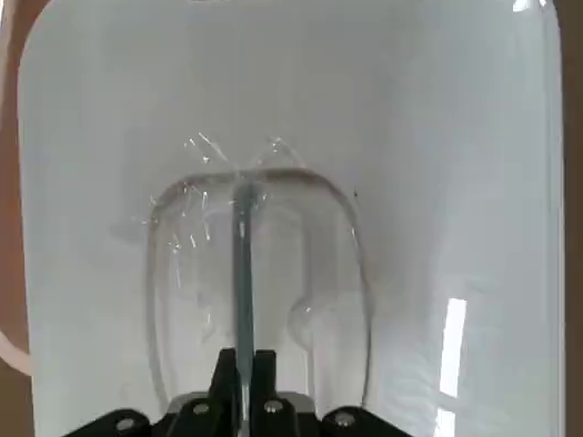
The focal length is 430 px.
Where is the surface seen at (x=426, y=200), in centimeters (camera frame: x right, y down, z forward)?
(5.4, -0.7, 17.5)

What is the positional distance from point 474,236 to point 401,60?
0.251ft

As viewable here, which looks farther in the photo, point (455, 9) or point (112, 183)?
point (112, 183)

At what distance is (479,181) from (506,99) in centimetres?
3.3

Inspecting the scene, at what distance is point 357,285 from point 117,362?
0.369 feet

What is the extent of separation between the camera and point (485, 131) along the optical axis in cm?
16.9

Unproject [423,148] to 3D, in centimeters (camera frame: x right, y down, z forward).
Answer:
(5.3, -2.8, 17.5)

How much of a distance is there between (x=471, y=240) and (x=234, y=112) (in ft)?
0.36

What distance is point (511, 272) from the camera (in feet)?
0.55

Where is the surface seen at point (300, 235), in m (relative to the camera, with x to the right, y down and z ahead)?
(0.004, 0.007, 0.183)

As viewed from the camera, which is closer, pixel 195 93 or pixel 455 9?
pixel 455 9

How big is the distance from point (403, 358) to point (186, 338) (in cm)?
9.4

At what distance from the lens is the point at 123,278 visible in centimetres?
19.4

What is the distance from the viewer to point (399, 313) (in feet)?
0.58

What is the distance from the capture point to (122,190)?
0.19 m

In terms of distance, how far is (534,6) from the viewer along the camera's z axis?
0.528 feet

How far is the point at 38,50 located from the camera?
0.626ft

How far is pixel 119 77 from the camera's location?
0.630 ft

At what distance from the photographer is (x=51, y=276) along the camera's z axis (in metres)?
0.19
